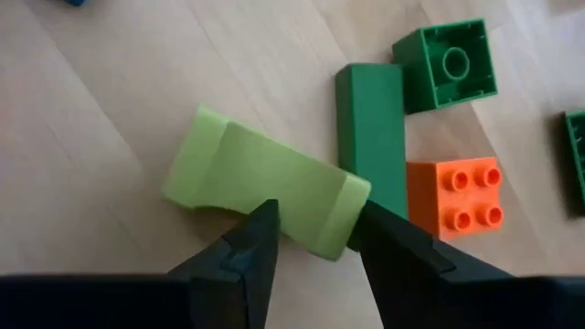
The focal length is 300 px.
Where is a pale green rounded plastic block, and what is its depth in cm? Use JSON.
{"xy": [265, 190], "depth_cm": 10.4}
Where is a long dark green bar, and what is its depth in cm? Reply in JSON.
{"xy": [371, 137], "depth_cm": 11.6}
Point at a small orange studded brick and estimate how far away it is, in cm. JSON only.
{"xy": [454, 197], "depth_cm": 12.1}
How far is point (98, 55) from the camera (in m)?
0.105
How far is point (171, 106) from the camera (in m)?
0.111
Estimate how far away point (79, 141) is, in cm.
10.4
